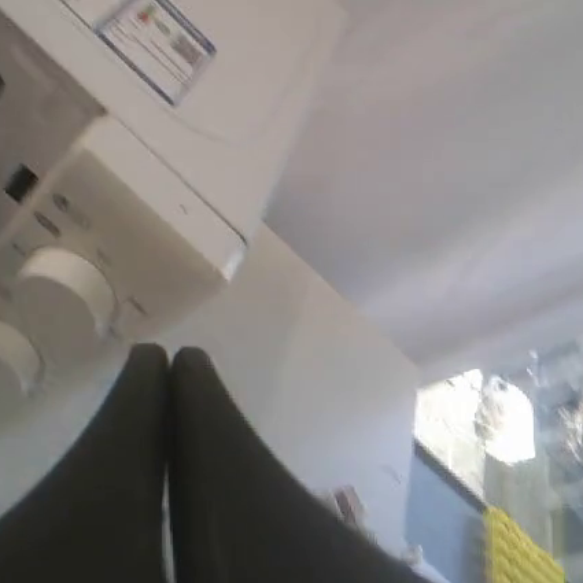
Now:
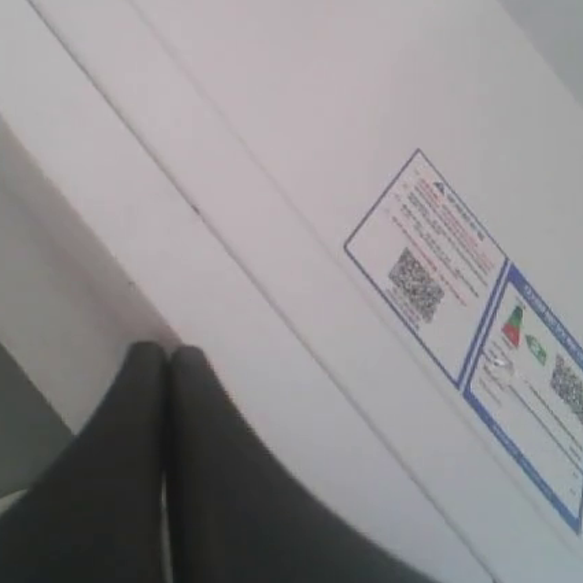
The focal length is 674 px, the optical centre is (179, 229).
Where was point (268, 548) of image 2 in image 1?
on the gripper
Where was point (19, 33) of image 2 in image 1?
out of view
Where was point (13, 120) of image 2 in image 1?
out of view
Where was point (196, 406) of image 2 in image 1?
on the gripper
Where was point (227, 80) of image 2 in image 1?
out of view
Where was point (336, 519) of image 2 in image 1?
on the gripper
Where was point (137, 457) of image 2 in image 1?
on the gripper
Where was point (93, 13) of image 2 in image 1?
out of view
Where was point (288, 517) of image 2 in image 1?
on the gripper
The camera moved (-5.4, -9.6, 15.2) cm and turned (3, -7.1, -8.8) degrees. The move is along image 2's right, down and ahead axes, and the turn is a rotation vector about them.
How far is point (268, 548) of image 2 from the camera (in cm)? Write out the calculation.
Same point in image 1: it moves with the camera, so can't triangulate
Depth by eye ≈ 6.5 cm
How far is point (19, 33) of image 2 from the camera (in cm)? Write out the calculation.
Same point in image 1: out of view, so can't triangulate
Depth by eye ≈ 12.8 cm
